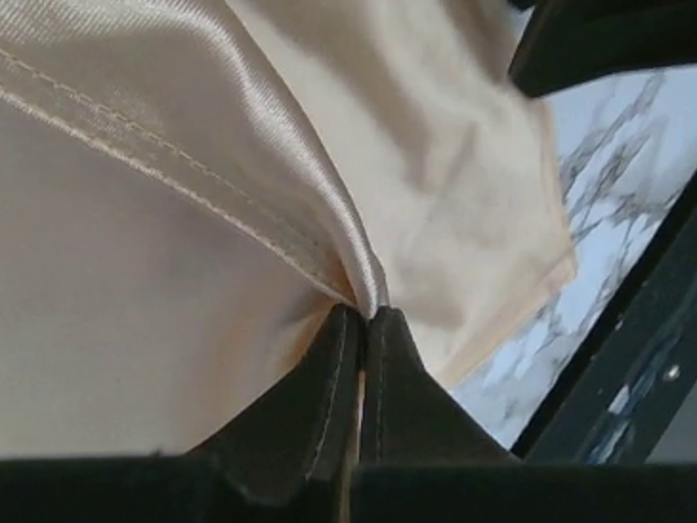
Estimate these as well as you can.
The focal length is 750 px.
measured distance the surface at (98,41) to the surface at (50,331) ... 0.070 m
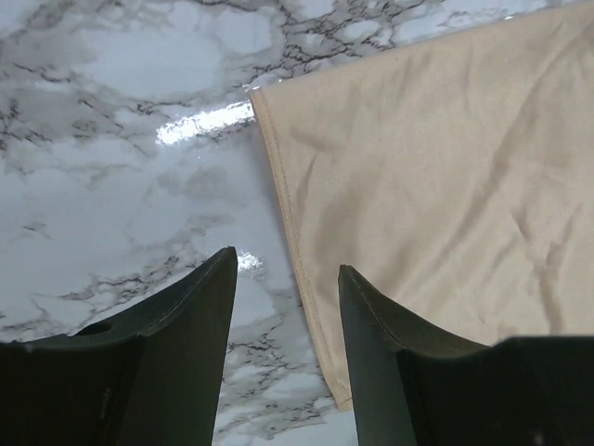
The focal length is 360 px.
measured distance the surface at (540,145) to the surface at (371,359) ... 0.235 m
